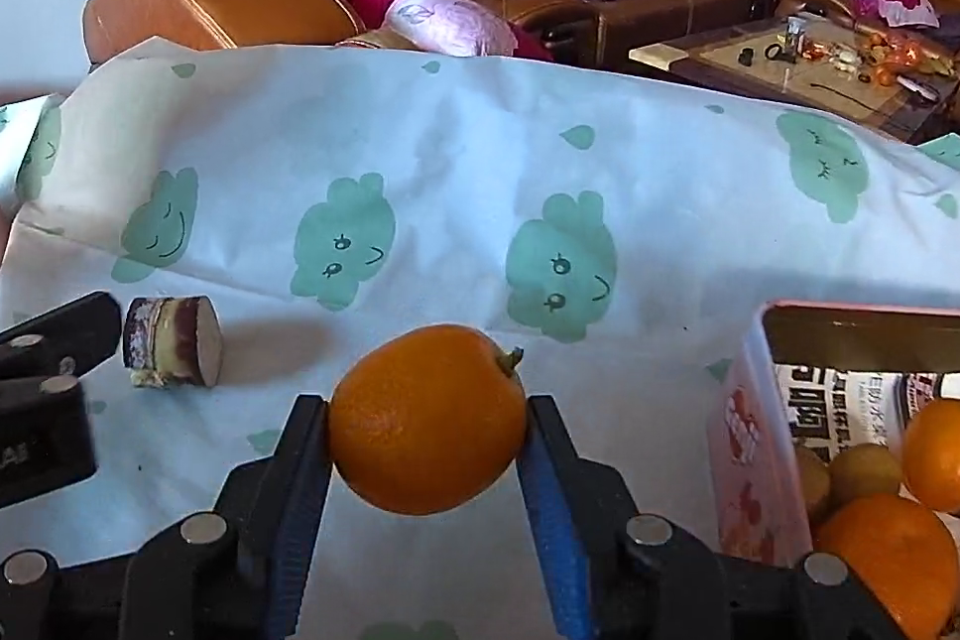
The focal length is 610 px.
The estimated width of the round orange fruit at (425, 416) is 0.04 meters.
